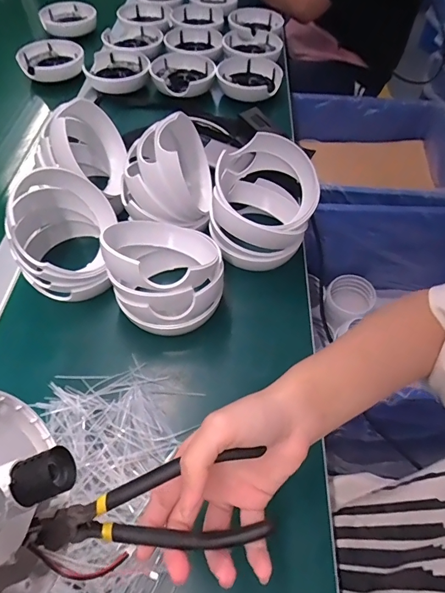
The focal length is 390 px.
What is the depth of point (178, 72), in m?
0.684
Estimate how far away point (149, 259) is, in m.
0.357
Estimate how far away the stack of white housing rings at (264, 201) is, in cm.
46.4
